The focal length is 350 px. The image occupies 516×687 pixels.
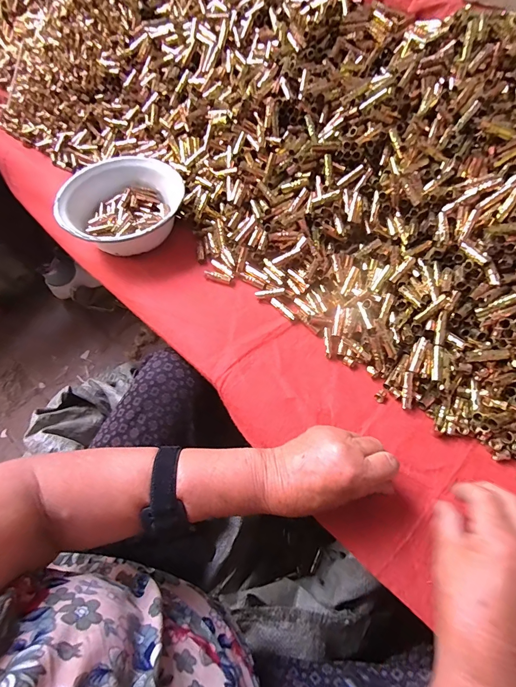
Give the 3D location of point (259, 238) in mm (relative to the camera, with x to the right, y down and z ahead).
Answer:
(2, -146, 490)

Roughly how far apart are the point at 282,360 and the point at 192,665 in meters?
0.29

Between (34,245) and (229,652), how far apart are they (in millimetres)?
1124

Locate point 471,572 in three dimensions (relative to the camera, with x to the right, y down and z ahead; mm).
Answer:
(146, 157, 242)

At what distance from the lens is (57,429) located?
2.018 ft

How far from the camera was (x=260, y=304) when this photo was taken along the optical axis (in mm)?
474

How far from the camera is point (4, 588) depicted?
241mm

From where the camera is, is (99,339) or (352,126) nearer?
(352,126)

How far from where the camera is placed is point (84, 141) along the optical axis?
664 mm

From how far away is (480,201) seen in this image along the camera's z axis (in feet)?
1.38

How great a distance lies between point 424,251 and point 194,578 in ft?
1.66

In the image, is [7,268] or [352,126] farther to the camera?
[7,268]

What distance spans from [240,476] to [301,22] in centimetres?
64.9

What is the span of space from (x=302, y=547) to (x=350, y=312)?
1.481ft

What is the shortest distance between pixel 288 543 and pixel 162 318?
0.46 meters

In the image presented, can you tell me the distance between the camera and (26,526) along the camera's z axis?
0.27 metres

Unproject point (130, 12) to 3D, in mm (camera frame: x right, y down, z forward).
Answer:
(-238, -620, 663)

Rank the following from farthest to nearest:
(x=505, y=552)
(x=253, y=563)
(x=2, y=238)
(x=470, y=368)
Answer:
(x=2, y=238)
(x=253, y=563)
(x=470, y=368)
(x=505, y=552)

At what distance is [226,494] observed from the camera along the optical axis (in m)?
0.30

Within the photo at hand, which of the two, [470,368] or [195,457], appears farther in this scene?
[470,368]

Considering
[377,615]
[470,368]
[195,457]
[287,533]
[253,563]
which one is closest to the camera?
[195,457]

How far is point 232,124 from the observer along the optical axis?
54.5 centimetres

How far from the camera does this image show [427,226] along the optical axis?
44.3cm
